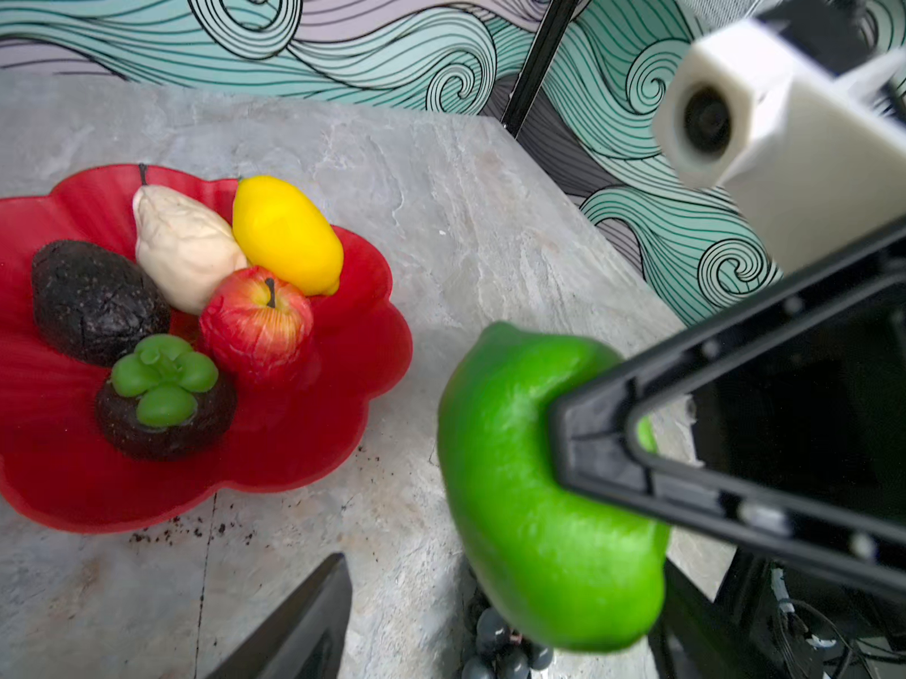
Q1. Suppose a fan blew on the yellow lemon at pixel 285,236 from the side that faces away from the centre of the picture. Which way would it get pushed, left or right?
A1. Right

Q2. Moving a pointer rightward across the image, is the dark avocado at pixel 101,305 reached after the yellow lemon at pixel 285,236?
A2. No

Q3. Using clock directions with 12 straight ahead, is the dark avocado at pixel 101,305 nearer 3 o'clock or 9 o'clock for someone in front of the camera facing it?
A3. 3 o'clock

